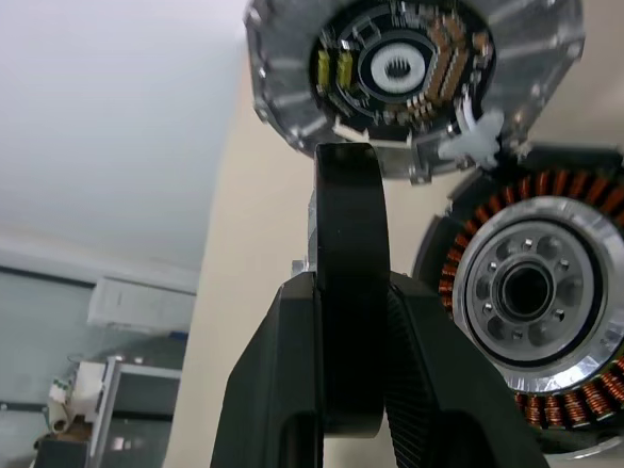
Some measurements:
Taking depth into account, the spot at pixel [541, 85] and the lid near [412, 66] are 36mm apart.
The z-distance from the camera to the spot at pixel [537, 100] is 123mm.
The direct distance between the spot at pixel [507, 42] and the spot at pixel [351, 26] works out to 41mm.
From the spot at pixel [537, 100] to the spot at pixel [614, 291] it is 56mm.
